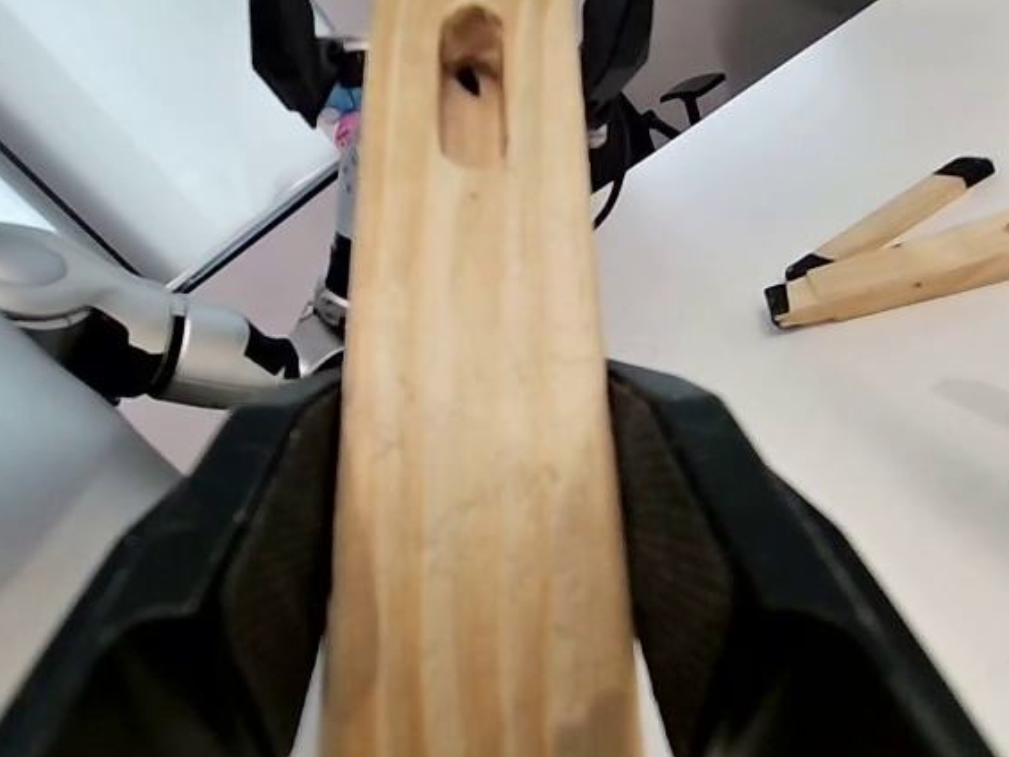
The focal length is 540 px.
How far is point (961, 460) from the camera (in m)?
0.23
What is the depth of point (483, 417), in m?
0.08
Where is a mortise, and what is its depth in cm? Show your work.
Pixel: (473, 97)
Edges: (440, 86), (503, 86)
Size in the image = 503 − 440 = 63 px
Real size ≈ 1.1 cm
Depth = focal length × real size ÷ size in the image = 540 × 1.1 ÷ 63 = 9.4 cm
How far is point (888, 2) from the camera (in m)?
0.64
